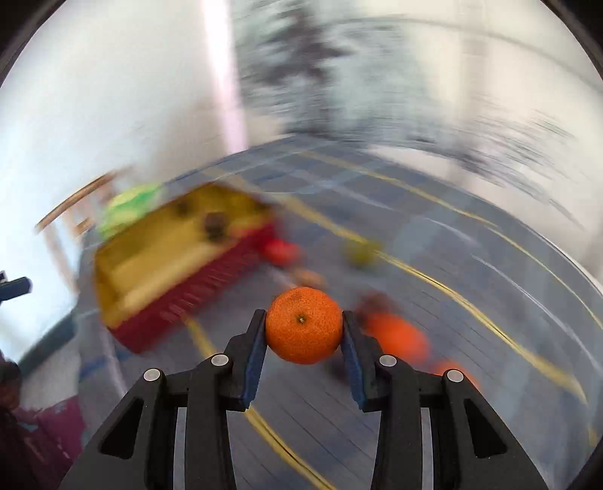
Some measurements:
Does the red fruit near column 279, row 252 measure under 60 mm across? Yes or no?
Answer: Yes.
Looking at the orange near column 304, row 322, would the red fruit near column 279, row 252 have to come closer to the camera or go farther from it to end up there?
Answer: closer
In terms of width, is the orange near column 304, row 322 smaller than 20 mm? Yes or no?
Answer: No.
